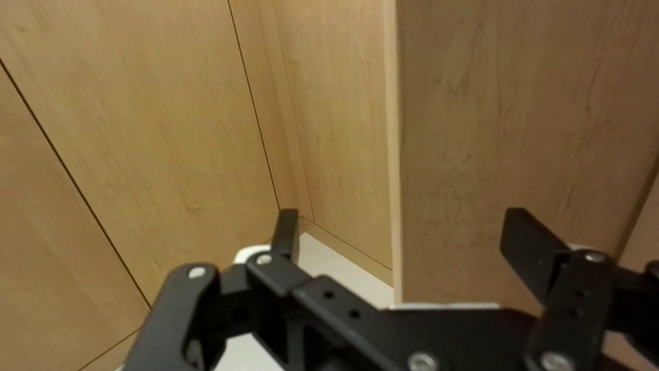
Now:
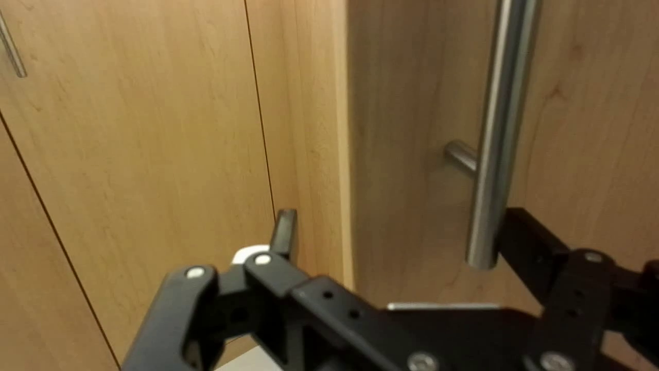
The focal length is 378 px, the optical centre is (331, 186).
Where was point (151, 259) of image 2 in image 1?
[153, 182]
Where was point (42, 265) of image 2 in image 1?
[53, 192]
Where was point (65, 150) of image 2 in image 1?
[55, 73]
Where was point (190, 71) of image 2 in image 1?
out of view
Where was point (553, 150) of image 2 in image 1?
out of view
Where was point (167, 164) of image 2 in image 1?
[155, 85]
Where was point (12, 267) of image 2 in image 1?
[24, 195]
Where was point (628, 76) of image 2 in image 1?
out of view
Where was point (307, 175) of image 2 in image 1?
[287, 90]
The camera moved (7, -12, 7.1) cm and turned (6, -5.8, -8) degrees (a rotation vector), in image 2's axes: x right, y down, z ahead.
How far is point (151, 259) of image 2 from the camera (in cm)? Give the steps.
Same point in image 1: (153, 182)
Lens distortion: small
Without the rotation = (153, 182) rotated by (-6, 5.8, 8) degrees = (197, 200)
Shift in y = 200 - 259 = -59 px
Pixels from centre = 200 - 186 = 14 px
Depth = (focal length · move down - pixels from centre · move ahead) / shift = (378 · (-12) - 14 · 7.1) / (-59) = (-4536 - 99.4) / (-59) = -4635.4 / (-59) = 78.6 cm
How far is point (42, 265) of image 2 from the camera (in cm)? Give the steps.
Same point in image 1: (53, 192)
Lens distortion: small
Without the rotation = (53, 192) rotated by (-6, 5.8, 8) degrees = (107, 196)
Shift in y = 196 - 265 = -69 px
Pixels from centre = 196 - 186 = 10 px
Depth = (focal length · move down - pixels from centre · move ahead) / shift = (378 · (-12) - 10 · 7.1) / (-69) = (-4536 - 71) / (-69) = -4607 / (-69) = 66.8 cm
